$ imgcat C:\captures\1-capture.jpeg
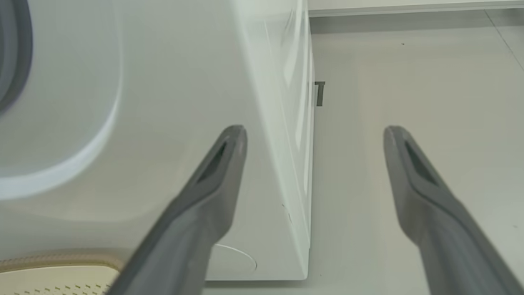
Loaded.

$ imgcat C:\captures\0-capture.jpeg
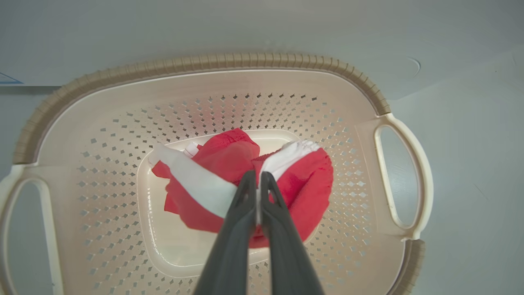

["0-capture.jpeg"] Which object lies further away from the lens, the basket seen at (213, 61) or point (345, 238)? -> point (345, 238)
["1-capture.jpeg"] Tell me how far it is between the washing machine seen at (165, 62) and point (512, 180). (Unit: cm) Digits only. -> 55.4
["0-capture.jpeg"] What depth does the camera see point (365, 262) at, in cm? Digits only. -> 17.0
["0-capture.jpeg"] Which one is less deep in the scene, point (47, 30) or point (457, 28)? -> point (47, 30)
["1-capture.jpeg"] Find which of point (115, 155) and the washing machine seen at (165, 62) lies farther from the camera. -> point (115, 155)
